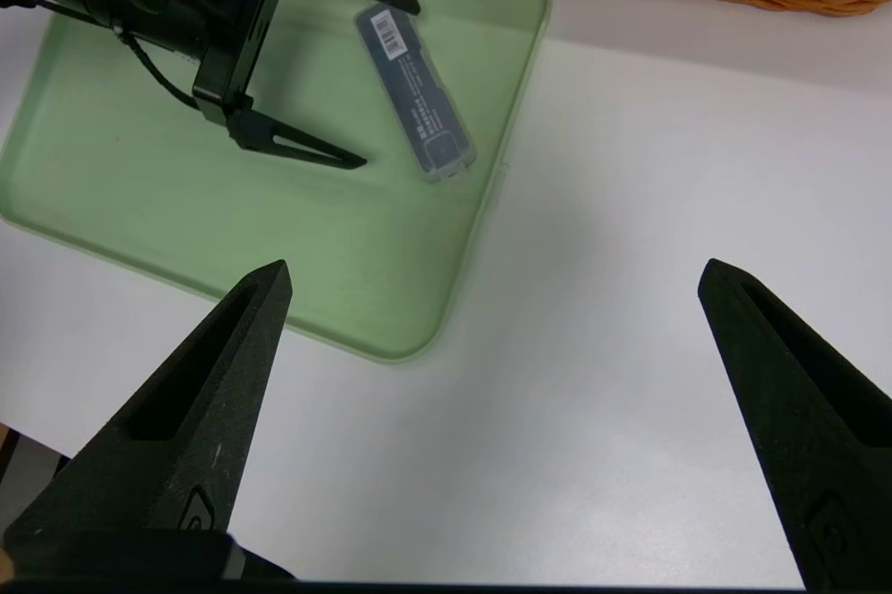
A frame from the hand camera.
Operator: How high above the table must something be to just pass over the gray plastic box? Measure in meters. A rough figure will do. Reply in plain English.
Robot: The top of the gray plastic box is 0.02m above the table.
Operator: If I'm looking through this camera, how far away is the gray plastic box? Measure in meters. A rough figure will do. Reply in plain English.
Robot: The estimated depth of the gray plastic box from the camera is 0.33m.
